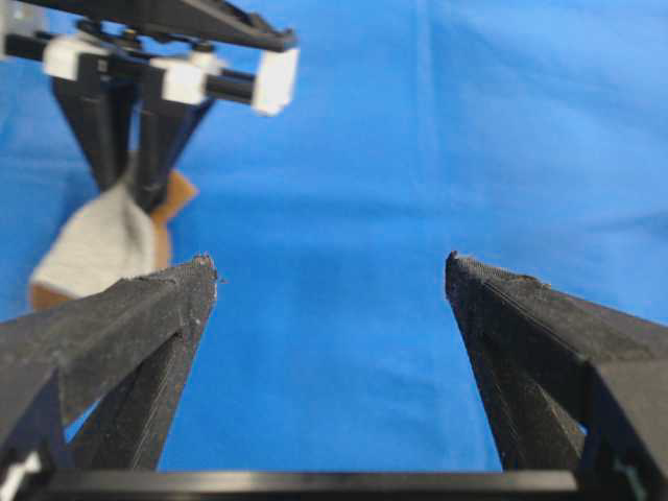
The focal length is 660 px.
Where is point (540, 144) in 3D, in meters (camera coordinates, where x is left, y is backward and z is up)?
(-0.144, -0.437, 0.067)

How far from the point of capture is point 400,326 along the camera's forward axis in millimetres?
363

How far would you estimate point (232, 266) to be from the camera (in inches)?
14.83

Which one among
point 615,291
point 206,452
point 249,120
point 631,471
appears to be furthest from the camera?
point 249,120

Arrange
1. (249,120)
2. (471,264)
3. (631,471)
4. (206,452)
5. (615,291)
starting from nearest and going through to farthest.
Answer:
(631,471) → (471,264) → (206,452) → (615,291) → (249,120)

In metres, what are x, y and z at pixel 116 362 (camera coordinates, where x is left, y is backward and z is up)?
(0.034, -0.109, -0.019)

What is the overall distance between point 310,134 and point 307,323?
0.133 metres

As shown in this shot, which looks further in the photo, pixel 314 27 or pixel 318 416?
pixel 314 27

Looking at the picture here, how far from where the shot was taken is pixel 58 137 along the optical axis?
418mm

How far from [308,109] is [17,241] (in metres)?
0.197

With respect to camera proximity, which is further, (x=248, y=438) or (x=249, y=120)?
(x=249, y=120)

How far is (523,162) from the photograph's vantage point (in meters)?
0.429

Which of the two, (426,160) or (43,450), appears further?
(426,160)

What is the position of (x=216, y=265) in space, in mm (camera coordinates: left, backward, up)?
(60, -377, -11)

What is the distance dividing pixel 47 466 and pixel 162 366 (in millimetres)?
50

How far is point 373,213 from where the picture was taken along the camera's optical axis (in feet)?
1.316

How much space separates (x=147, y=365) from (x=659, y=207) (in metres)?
0.374

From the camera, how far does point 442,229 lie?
398 mm

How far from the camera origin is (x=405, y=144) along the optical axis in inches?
16.93

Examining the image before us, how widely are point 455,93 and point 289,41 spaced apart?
0.205 metres

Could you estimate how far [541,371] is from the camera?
10.8cm

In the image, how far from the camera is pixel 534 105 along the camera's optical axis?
0.454 meters

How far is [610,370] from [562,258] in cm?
31.9
